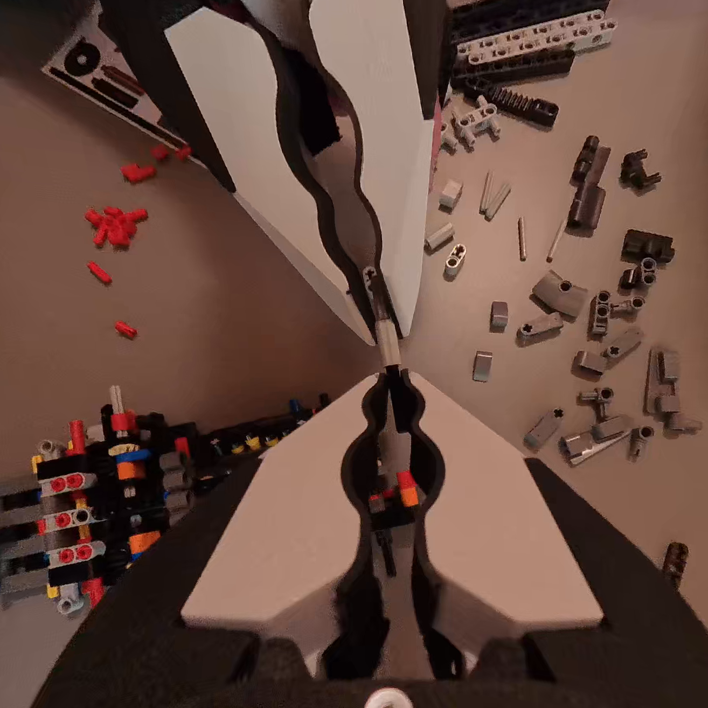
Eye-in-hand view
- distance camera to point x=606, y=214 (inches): 10
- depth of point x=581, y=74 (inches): 11
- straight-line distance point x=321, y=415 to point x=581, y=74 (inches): 11
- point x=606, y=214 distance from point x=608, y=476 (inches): 6
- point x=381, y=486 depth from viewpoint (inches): 8
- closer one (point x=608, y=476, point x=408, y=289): point x=408, y=289
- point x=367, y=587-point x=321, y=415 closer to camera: point x=367, y=587
